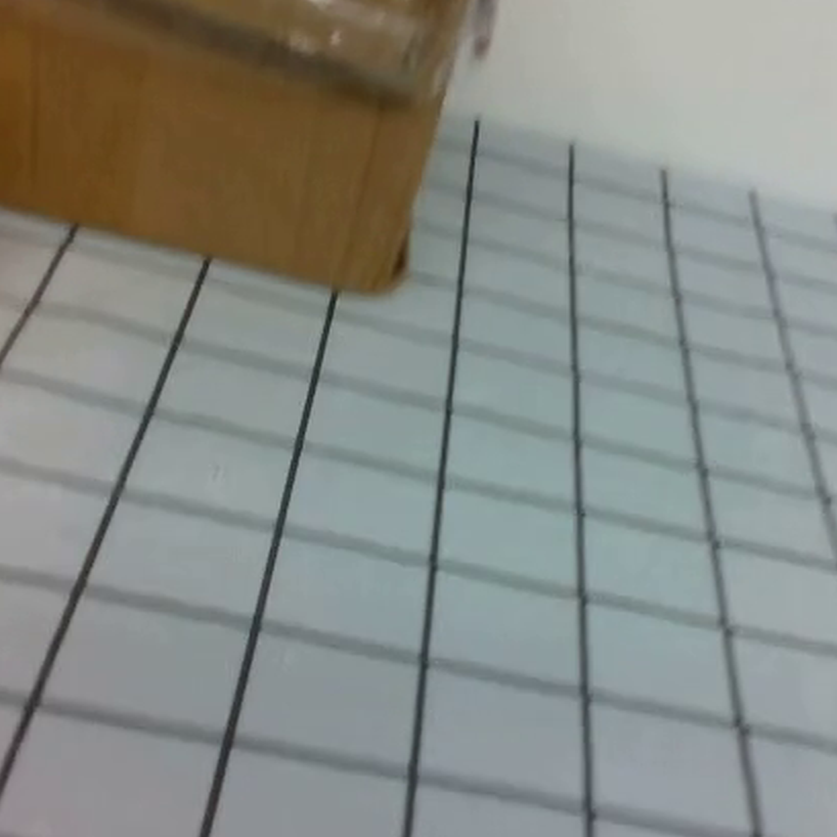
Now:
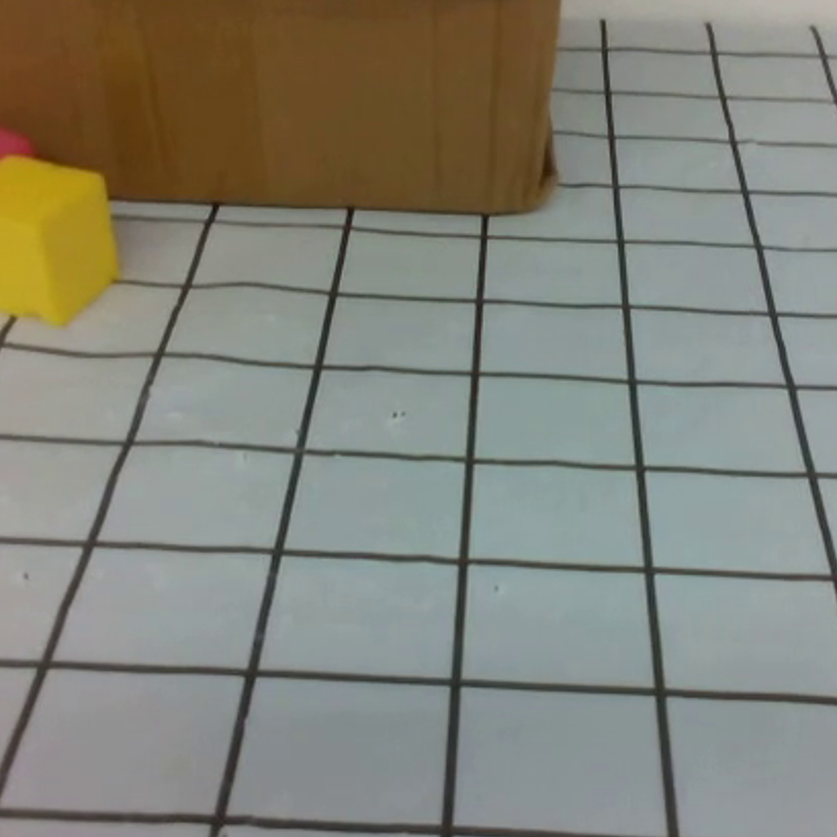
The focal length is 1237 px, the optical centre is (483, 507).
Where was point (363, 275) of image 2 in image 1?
[208, 326]
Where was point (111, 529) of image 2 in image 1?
out of view
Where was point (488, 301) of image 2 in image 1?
[322, 376]
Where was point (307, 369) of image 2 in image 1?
[139, 410]
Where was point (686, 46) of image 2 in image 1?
[548, 163]
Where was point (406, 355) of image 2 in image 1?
[235, 414]
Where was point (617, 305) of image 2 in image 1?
[439, 402]
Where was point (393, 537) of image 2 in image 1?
[192, 591]
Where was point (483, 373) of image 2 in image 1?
[305, 445]
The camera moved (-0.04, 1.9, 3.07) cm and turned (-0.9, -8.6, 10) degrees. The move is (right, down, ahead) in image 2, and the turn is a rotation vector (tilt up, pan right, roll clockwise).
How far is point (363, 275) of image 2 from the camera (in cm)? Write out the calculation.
Same point in image 1: (208, 326)
Lens distortion: small
With the camera's turn undone = (208, 326) rotated by (0.9, 8.6, -10) degrees = (369, 344)
Disparity in y = 344 - 275 = 69 px
Pixels from centre = 344 - 507 = -163 px
Depth = (focal length · move down - pixels from centre · move ahead) / disparity = (1237 · 1.9 - (-163) · 3.07) / 69 = (2350.3 - (-500.41)) / 69 = 2850.71 / 69 = 41.3 cm
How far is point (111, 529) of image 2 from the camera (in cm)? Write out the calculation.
Same point in image 1: out of view, so can't triangulate
Depth by eye ≈ 31.8 cm
